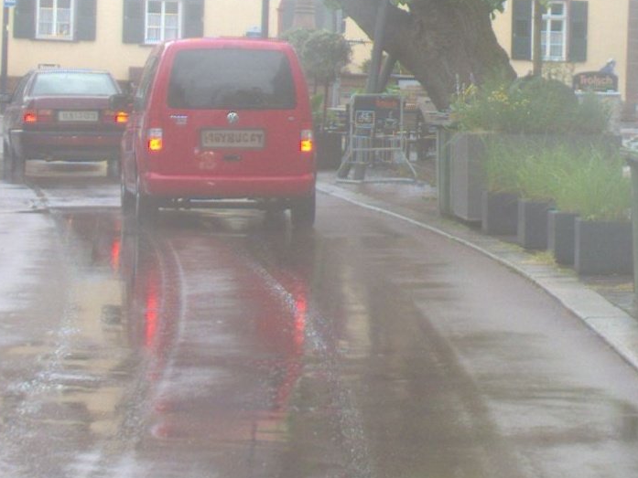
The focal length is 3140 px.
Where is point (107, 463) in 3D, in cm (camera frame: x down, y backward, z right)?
(85, -1203, -81)

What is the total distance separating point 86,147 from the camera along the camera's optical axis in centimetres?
4097

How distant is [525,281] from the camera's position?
2297 cm

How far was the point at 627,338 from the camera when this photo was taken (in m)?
18.2

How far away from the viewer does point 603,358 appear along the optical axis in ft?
55.2

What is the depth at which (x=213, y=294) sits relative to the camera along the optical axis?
29765 millimetres

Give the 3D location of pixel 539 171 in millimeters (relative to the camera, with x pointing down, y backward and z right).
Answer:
(-572, -26787, 1888)

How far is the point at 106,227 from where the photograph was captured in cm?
4092

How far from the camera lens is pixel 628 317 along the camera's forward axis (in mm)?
19014

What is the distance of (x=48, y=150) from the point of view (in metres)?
40.6

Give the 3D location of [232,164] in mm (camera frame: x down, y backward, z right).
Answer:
(-708, -29653, -812)

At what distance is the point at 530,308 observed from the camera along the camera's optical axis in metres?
20.2
